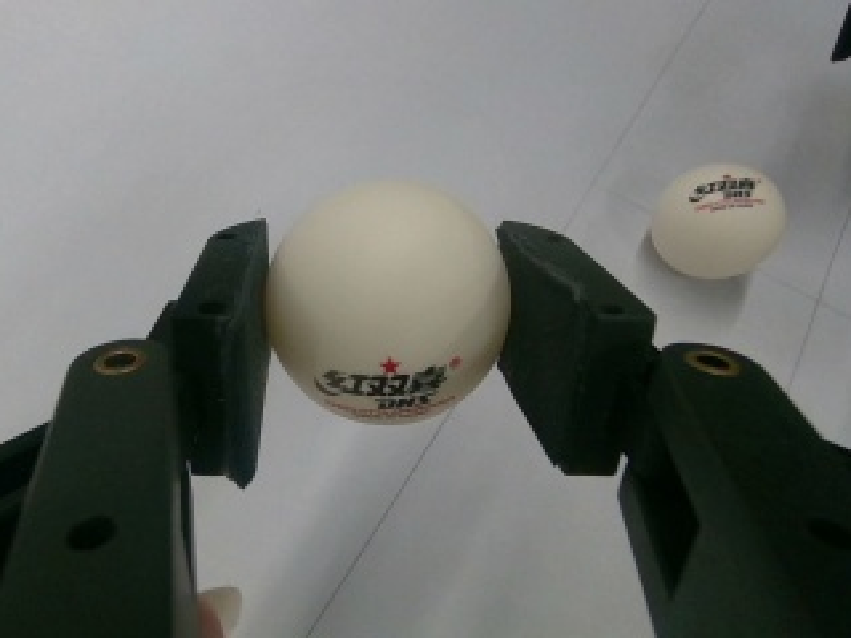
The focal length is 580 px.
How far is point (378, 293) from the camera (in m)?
0.088
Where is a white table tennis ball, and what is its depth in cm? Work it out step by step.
Position in the image: (719, 219)
Edge pixels: (719, 166), (719, 277)
Size in the image = 277 - 166 = 111 px
Real size: about 3.7 cm
Depth = focal length * real size / size in the image = 580 * 3.7 / 111 = 19.3 cm
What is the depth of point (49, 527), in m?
0.049
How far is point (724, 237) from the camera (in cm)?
18.7
